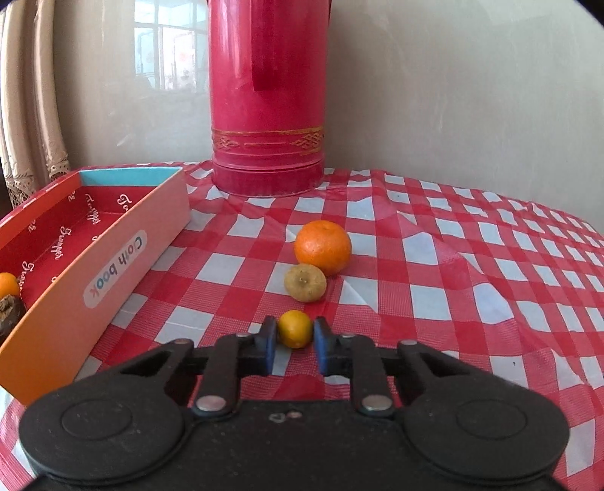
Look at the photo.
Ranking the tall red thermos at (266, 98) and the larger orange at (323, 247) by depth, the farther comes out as the tall red thermos.
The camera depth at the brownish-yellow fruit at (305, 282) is 171 mm.
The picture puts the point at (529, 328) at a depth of 149 mm.
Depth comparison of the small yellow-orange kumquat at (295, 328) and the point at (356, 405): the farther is the small yellow-orange kumquat at (295, 328).
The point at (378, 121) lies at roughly 368 mm from the camera.
